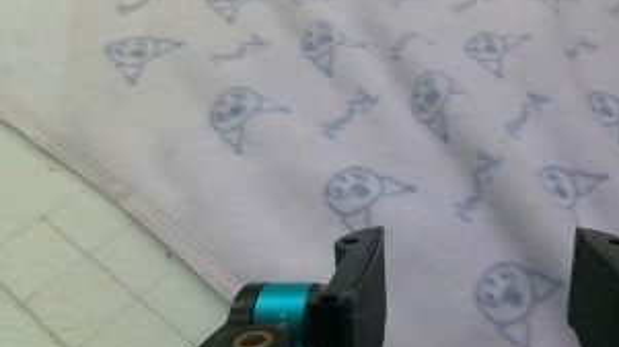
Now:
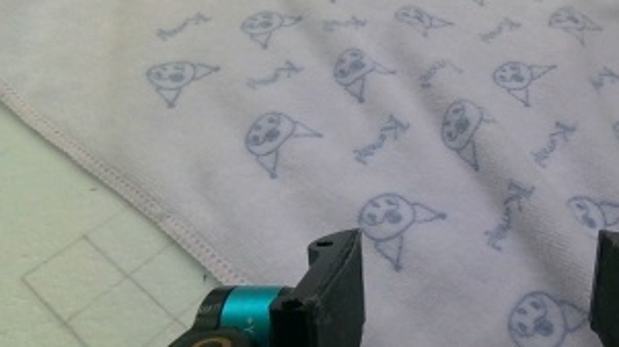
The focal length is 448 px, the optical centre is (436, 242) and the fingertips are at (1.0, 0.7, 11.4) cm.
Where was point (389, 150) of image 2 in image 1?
[358, 124]
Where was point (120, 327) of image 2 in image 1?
[80, 307]
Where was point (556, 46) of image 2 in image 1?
[530, 16]
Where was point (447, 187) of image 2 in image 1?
[416, 160]
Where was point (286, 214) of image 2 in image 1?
[252, 190]
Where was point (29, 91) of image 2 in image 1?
out of view
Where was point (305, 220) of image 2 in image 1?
[270, 196]
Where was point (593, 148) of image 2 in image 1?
[566, 119]
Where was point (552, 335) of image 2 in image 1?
[520, 305]
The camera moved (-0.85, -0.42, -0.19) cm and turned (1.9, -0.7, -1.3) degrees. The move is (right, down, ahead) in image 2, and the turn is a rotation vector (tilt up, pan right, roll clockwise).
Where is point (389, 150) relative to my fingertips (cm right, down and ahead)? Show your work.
Match in image 1: (358, 124)
Lens distortion: small
Without the rotation = (358, 124) rotated by (-1.9, 0.7, 1.3) degrees = (367, 138)
Disparity in x = 367 - 389 = -22 px
Pixels from centre = 367 - 436 = -69 px
Depth = (focal length * move right - pixels from centre * move ahead) / disparity = (448 * (-0.85) - (-69) * (-0.19)) / (-22) = (-380.8 - 13.11) / (-22) = -393.91 / (-22) = 17.9 cm
Right of the camera = (x - centre x) * depth / focal length = (389 - 436) * 17.9 / 448 = -1.9 cm
Down from the camera = (y - centre y) * depth / focal length = (150 - 242) * 17.9 / 448 = -3.7 cm
Offset = (right, down, depth) - fingertips = (-1.9, -3.7, 17.9) - (1.0, 0.7, 11.4) = (-2.9, -4.4, 6.5) cm
Between the fingers? no
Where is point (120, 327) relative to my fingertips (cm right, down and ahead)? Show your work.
Match in image 1: (80, 307)
Lens distortion: small
Without the rotation = (80, 307) rotated by (-1.9, 0.7, 1.3) degrees = (86, 314)
Disparity in x = 86 - 120 = -34 px
Pixels from centre = 86 - 436 = -350 px
Depth = (focal length * move right - pixels from centre * move ahead) / disparity = (448 * (-0.85) - (-350) * (-0.19)) / (-34) = (-380.8 - 66.5) / (-34) = -447.3 / (-34) = 13.2 cm
Right of the camera = (x - centre x) * depth / focal length = (120 - 436) * 13.2 / 448 = -9.3 cm
Down from the camera = (y - centre y) * depth / focal length = (327 - 242) * 13.2 / 448 = 2.5 cm
Offset = (right, down, depth) - fingertips = (-9.3, 2.5, 13.2) - (1.0, 0.7, 11.4) = (-10.3, 1.8, 1.8) cm
Between the fingers? no
